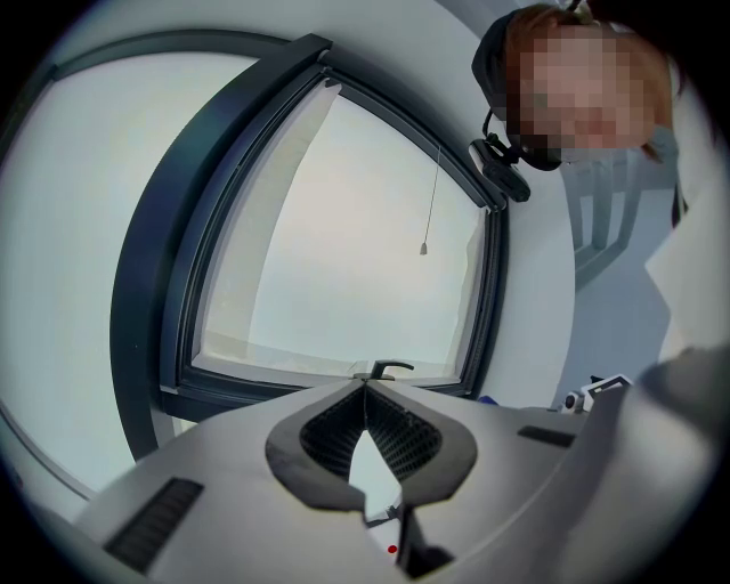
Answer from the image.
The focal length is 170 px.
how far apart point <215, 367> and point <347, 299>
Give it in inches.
12 inches
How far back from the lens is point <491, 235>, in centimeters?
59 centimeters
